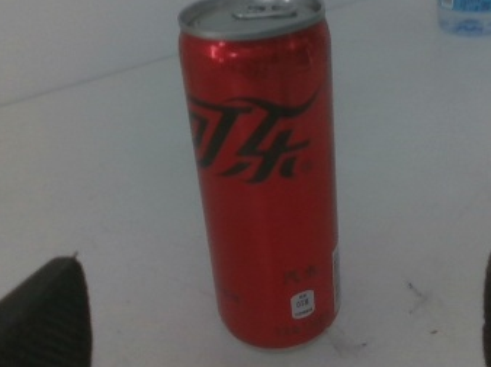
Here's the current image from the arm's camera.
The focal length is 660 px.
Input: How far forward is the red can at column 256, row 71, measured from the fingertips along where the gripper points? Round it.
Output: 11 cm
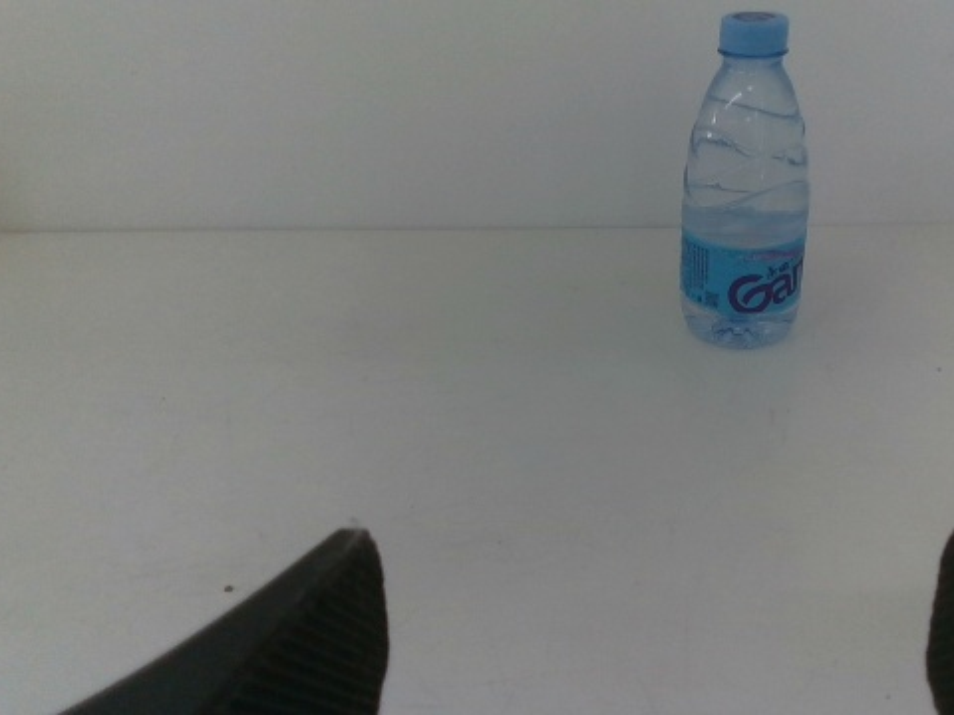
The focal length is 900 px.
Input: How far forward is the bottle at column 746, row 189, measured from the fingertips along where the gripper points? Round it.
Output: 34 cm
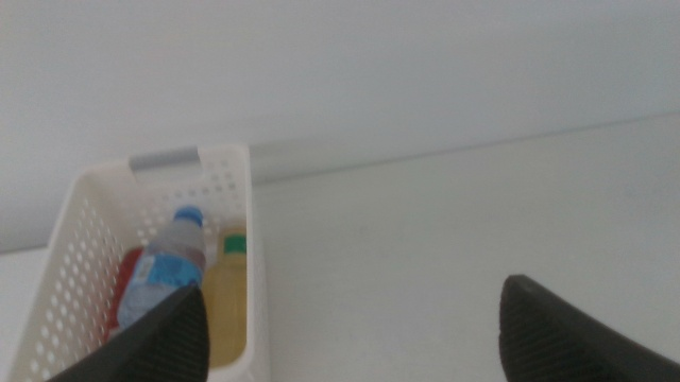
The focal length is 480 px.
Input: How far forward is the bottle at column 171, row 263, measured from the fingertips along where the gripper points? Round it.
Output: 30 cm
